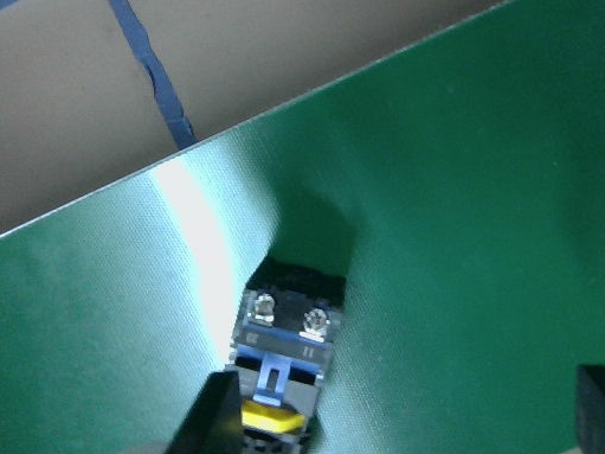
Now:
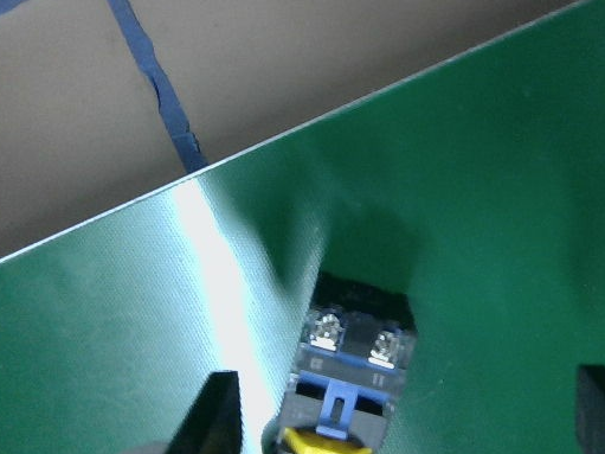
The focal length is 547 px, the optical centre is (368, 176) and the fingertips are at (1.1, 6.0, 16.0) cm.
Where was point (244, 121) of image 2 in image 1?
[234, 106]
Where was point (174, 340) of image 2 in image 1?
[135, 321]
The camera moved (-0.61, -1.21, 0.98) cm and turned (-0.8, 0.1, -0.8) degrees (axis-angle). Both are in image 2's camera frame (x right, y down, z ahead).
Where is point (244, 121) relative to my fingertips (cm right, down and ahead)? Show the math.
Same point in image 1: (234, 106)
Lens distortion: small
Corrected for the turn = (234, 106) rotated by (0.8, -0.1, 0.8) degrees = (234, 96)
Disparity in y = 96 - 121 = -25 px
Pixels from centre = 96 - 176 = -80 px
Depth = (focal length * move down - pixels from centre * move ahead) / disparity = (547 * (-1.21) - (-80) * 0.98) / (-25) = (-661.87 - (-78.4)) / (-25) = -583.47 / (-25) = 23.3 cm
Right of the camera = (x - centre x) * depth / focal length = (244 - 368) * 23.3 / 547 = -5.3 cm
Down from the camera = (y - centre y) * depth / focal length = (121 - 176) * 23.3 / 547 = -2.3 cm
From the fingertips = (right, down, depth) - fingertips = (-5.3, -2.3, 23.3) - (1.1, 6.0, 16.0) = (-6.4, -8.3, 7.3) cm
Would closing now pinch that exact spot? no
